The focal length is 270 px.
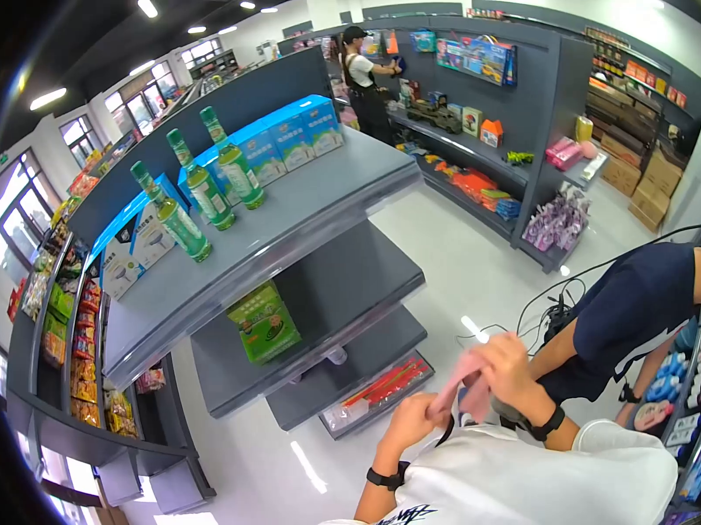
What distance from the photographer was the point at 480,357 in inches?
14.91

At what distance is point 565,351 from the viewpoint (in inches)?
17.41

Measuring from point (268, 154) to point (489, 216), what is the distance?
2.122m

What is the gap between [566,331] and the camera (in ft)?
1.422

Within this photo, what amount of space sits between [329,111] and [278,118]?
93mm

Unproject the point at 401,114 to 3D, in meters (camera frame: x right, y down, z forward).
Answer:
(0.492, -1.578, 2.517)

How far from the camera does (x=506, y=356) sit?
347 millimetres

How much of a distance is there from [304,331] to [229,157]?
0.435 metres

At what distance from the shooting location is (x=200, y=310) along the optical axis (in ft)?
1.162

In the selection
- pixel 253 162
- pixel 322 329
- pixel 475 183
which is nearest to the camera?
pixel 253 162

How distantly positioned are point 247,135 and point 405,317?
0.817 m

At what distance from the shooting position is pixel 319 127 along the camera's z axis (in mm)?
449

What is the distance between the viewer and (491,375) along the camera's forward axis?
1.199ft

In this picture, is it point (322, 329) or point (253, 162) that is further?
point (322, 329)

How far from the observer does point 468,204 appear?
7.596ft

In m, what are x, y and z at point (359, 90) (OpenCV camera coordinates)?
(0.036, -1.683, 2.244)

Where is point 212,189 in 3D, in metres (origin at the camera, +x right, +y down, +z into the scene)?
(-0.222, -0.114, 0.377)

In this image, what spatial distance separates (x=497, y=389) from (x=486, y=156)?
1999mm

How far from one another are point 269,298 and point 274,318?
0.195 feet

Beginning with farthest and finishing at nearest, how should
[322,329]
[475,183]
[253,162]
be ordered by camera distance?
1. [475,183]
2. [322,329]
3. [253,162]

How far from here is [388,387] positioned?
137.1 centimetres
